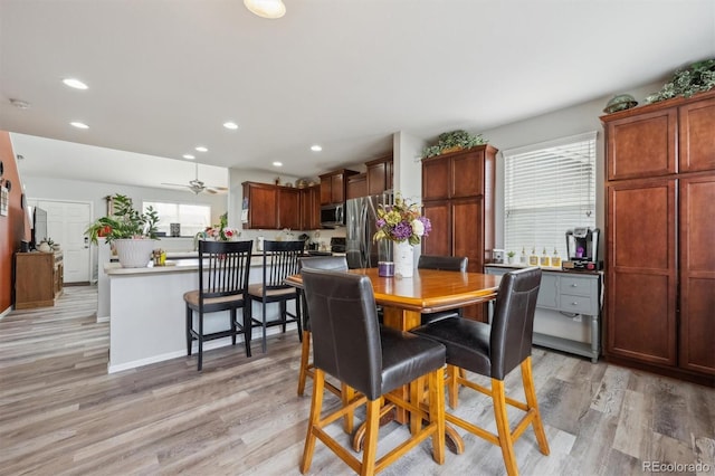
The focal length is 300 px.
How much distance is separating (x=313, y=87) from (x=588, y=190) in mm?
2880

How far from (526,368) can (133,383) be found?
279cm

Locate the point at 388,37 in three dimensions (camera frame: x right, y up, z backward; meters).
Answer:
(0.21, 1.35, -2.04)

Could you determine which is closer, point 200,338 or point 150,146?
point 200,338

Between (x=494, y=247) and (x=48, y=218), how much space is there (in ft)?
30.8

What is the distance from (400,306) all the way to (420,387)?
73 cm

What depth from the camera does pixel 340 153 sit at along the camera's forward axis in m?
4.79

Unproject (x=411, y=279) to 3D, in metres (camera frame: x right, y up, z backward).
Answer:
(0.35, -0.27, -1.96)

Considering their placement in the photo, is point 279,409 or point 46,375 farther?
point 46,375

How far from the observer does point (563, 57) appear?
226 centimetres

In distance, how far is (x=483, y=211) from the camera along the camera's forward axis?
3473 millimetres

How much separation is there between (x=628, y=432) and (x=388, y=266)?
168cm

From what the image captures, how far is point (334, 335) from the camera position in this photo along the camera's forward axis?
52.1 inches

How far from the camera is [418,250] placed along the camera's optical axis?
4.03 metres

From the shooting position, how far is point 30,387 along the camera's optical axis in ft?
7.57

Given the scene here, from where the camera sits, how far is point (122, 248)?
264cm

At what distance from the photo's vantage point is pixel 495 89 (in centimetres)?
276

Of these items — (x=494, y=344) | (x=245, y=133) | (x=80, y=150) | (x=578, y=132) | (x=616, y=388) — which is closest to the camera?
(x=494, y=344)

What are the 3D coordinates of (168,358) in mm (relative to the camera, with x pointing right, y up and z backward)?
(-1775, -1126, -2842)

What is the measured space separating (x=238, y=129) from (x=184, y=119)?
58 cm

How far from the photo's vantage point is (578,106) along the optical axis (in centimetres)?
310

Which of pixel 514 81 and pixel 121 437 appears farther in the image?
pixel 514 81

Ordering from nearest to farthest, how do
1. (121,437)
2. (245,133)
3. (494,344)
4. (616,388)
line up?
(494,344), (121,437), (616,388), (245,133)
